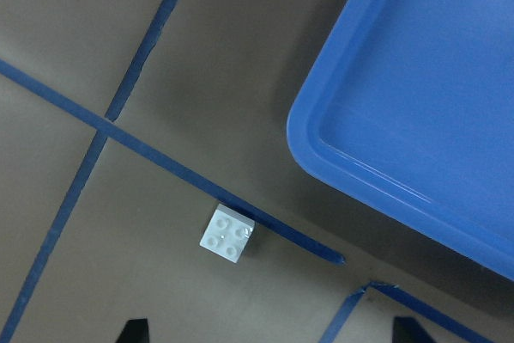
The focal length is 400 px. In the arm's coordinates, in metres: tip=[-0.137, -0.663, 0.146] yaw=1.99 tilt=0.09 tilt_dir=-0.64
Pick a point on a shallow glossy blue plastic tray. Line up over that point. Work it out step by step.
Shallow glossy blue plastic tray: pixel (402, 114)
Where the gripper would land: (273, 227)
Gap right in the image ≈ 0.091 m
Gap up in the image ≈ 0.084 m
Image right, in the arm's axes = (cos(yaw), sin(yaw)) = (cos(1.99), sin(1.99)) = (-0.407, 0.913)
Image up, in the arm's axes = (-sin(yaw), cos(yaw)) = (-0.913, -0.407)
Move = gap right · image right + gap up · image up = 0.091 · (-0.407, 0.913) + 0.084 · (-0.913, -0.407) = (-0.114, 0.049) m
Goal = tip + move = (-0.137, -0.663) + (-0.114, 0.049) = (-0.251, -0.614) m
Length of the move = √((-0.114)² + 0.049²) = 0.124 m
Lined up before the move (within 0.02 m)? 0.124 ≥ 0.02, so no
